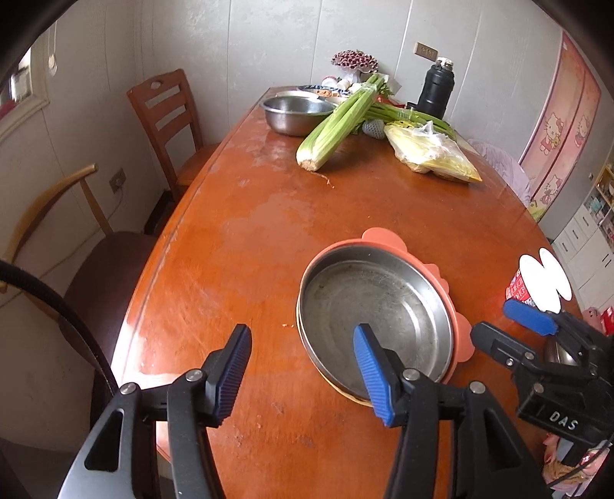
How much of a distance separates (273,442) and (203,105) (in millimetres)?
1302

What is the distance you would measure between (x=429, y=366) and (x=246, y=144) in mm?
459

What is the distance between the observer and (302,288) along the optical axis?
17.4 cm

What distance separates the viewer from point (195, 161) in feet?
3.10

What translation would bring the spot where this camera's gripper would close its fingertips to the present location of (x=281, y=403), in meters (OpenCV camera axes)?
(-0.018, 0.071, 0.031)

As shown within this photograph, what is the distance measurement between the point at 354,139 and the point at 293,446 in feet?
1.81

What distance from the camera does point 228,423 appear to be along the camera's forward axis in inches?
5.77

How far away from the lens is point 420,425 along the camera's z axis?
5.2cm

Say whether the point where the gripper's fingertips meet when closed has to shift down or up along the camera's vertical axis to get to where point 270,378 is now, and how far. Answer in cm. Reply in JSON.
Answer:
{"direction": "down", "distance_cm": 5.3}

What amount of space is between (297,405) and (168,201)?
4.739ft

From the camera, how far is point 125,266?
1.832 feet

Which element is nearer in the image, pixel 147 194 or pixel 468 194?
pixel 468 194

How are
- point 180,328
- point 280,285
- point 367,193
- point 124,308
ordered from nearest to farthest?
point 180,328
point 280,285
point 367,193
point 124,308

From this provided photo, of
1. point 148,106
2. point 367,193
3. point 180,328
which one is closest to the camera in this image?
point 180,328

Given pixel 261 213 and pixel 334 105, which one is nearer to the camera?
pixel 261 213

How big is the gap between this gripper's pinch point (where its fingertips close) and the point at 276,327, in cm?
7.7

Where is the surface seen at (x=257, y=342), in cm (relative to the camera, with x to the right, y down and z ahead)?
(-4.0, 6.3, 19.1)

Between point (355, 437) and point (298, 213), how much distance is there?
25.3 centimetres

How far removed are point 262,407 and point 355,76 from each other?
1.08 meters

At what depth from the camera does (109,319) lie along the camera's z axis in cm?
45.6

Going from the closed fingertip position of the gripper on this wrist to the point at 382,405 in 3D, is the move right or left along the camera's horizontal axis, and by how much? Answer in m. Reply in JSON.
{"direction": "right", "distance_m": 0.028}

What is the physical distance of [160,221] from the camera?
1.14m

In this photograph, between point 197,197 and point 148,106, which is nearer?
point 197,197

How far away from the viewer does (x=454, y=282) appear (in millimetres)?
250

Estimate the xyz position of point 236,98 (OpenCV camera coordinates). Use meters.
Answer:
(-0.326, -0.823, 0.889)

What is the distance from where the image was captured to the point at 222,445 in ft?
0.44

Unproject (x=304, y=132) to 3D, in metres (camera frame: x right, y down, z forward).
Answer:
(0.001, -0.275, 0.420)
